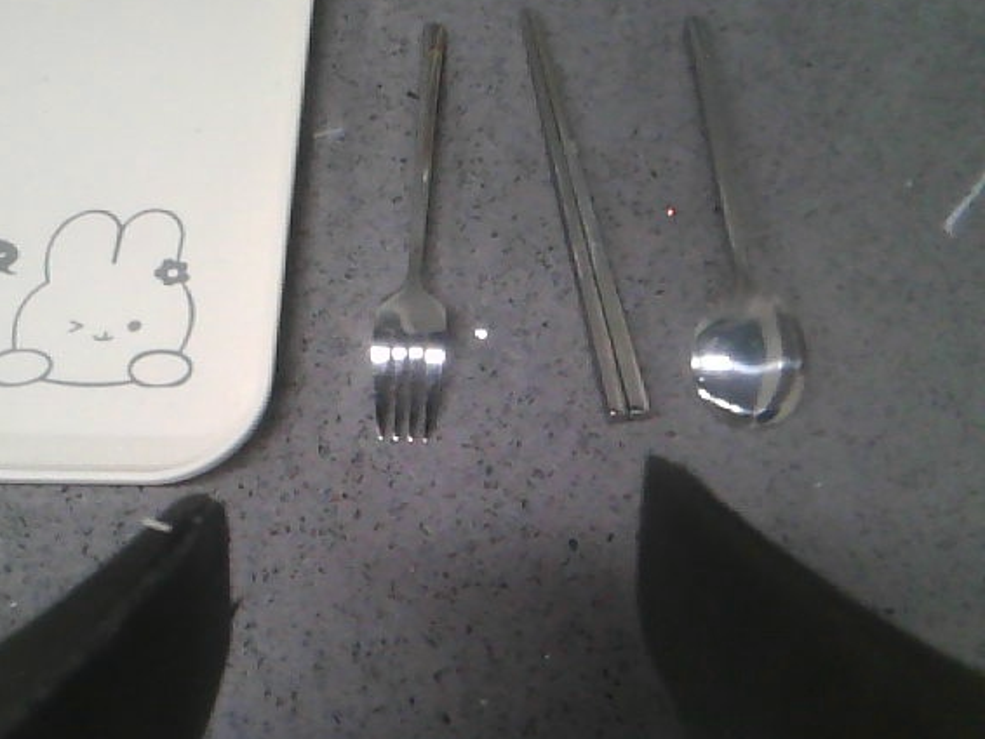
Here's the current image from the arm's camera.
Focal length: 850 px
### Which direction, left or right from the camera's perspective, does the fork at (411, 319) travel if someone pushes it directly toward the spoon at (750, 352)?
Right

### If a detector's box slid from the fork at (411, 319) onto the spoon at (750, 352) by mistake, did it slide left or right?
Right

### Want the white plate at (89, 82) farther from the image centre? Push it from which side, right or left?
Right

